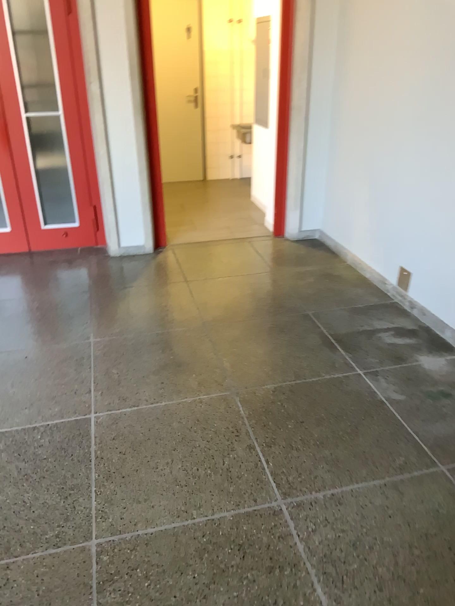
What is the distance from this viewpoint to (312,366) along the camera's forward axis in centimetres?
265

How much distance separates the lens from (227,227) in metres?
4.74

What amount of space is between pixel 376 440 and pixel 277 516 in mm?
596

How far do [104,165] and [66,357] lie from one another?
1.79m

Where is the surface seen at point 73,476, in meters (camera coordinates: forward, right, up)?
(1.99, -0.60, -0.71)

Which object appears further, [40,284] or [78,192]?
[78,192]

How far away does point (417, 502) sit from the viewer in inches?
72.8

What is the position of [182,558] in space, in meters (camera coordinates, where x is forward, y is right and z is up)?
(1.65, -0.14, -0.86)

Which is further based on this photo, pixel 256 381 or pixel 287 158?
pixel 287 158

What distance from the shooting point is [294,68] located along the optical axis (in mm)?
3955

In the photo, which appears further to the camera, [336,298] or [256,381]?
[336,298]

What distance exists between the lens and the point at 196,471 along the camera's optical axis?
2006 millimetres

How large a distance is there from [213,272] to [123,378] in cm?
144

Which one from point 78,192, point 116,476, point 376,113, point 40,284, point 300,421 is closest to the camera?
point 116,476

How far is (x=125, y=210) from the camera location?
4.04 meters

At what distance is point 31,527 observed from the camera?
1776 millimetres

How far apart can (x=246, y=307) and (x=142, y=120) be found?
1661 mm

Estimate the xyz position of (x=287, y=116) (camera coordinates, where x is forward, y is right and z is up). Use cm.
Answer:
(407, 49, 146)

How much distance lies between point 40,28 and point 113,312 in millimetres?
2161

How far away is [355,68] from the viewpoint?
3.55 metres

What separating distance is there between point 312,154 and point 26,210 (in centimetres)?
241

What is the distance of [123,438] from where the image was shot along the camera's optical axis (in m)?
2.18

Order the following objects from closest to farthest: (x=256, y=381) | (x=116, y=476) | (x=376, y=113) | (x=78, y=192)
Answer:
1. (x=116, y=476)
2. (x=256, y=381)
3. (x=376, y=113)
4. (x=78, y=192)
